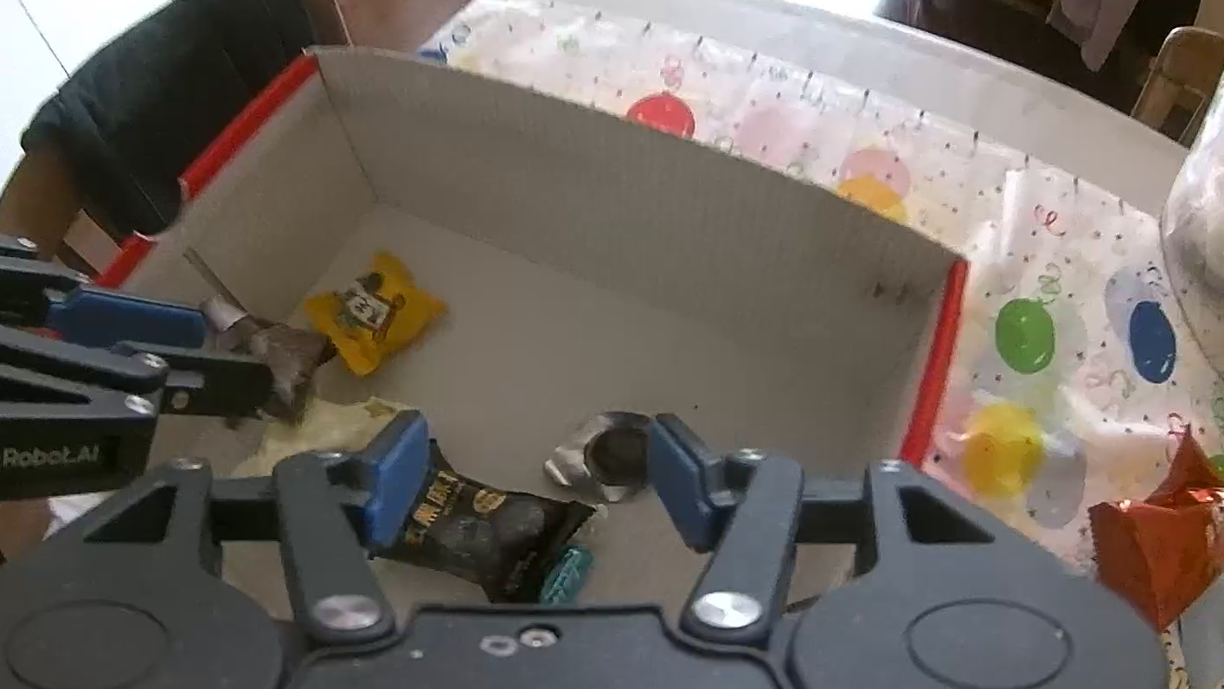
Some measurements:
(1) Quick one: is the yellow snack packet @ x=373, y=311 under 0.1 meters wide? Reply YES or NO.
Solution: YES
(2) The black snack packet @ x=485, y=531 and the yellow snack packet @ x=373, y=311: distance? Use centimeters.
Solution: approx. 11.7 centimeters
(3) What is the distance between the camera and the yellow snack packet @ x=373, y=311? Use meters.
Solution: approx. 0.287 meters
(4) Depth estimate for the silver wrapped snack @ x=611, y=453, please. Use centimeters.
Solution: approx. 25.5 centimeters
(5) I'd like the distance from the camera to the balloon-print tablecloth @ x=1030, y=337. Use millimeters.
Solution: approx. 252 millimeters
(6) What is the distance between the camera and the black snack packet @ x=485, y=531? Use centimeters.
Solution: approx. 21.8 centimeters
